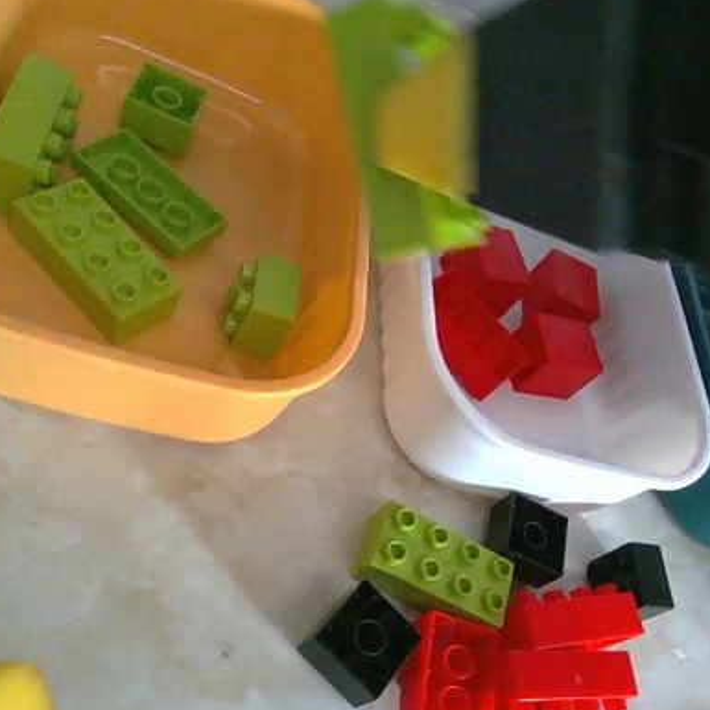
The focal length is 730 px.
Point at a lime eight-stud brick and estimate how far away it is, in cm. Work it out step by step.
Position in the image: (423, 563)
Edge pixels: (366, 535), (506, 605)
Size in the image = sqrt((506 - 366)^2 + (605 - 535)^2) = 157 px
Actual size: about 6.6 cm
Distance from the camera = focal length * actual size / size in the image = 730 * 6.6 / 157 = 30.7 cm
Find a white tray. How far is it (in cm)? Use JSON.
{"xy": [635, 434], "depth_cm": 39.1}
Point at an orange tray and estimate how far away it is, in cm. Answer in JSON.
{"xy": [270, 157], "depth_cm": 38.4}
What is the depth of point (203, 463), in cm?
29.1
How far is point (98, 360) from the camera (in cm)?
22.0
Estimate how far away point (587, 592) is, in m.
0.317
